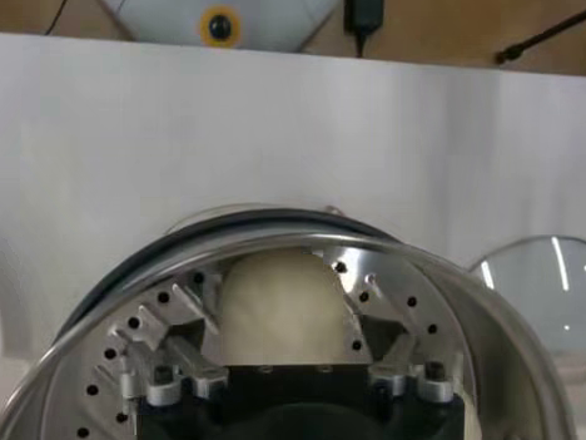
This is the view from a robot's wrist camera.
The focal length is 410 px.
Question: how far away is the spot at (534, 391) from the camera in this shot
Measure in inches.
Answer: 8.7 inches, roughly.

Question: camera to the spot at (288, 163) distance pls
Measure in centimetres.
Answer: 39.0 centimetres.

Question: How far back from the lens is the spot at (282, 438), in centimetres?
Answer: I'd estimate 12.1 centimetres.

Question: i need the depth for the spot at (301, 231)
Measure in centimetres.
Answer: I'd estimate 20.0 centimetres.

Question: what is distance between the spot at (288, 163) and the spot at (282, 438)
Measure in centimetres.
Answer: Looks like 29.3 centimetres.

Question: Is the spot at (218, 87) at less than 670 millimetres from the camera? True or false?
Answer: True.

